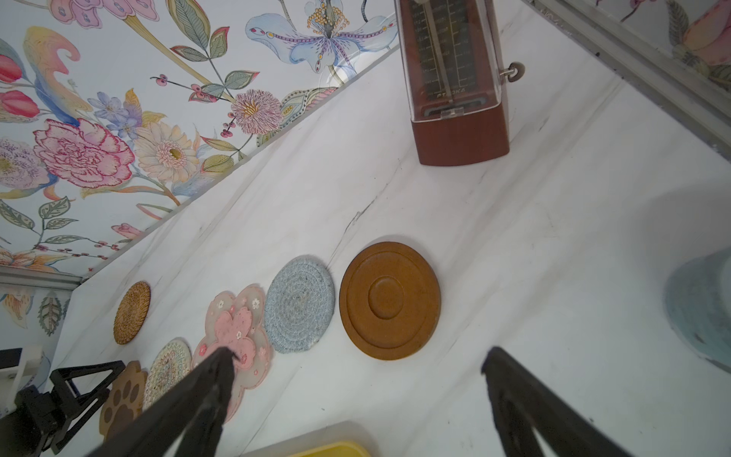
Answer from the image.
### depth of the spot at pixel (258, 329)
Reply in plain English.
The spot at pixel (258, 329) appears at a camera distance of 33.5 cm.

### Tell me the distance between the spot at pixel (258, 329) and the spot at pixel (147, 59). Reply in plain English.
In the real scene, the spot at pixel (258, 329) and the spot at pixel (147, 59) are separated by 39.6 cm, point to point.

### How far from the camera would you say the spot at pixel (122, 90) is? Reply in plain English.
Seen from the camera, the spot at pixel (122, 90) lies at a depth of 39.4 cm.

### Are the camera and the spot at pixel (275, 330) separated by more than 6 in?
Yes

